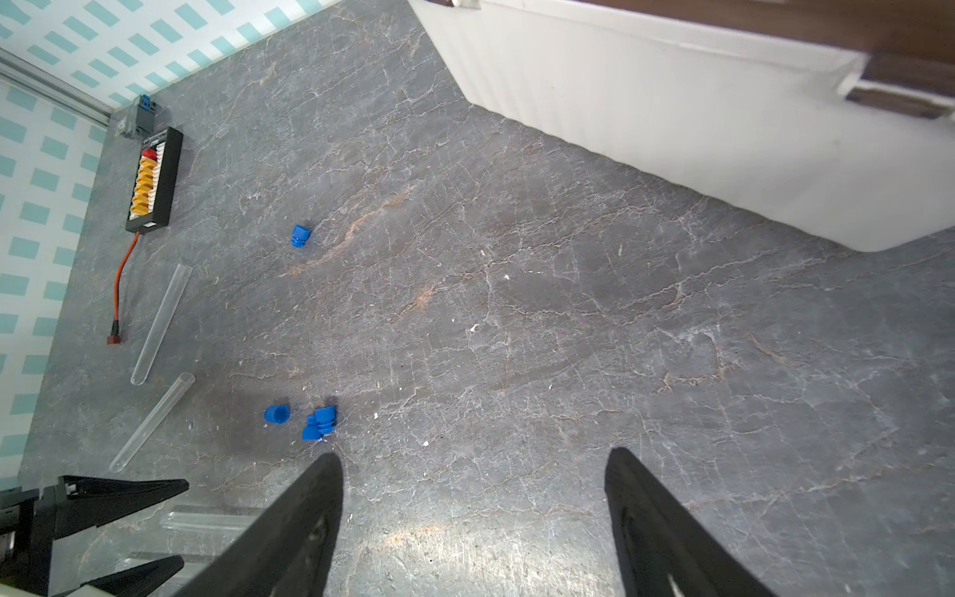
- What distance lies between the blue stopper at pixel column 300, row 233 and the tips of the gripper?
- 33.9 centimeters
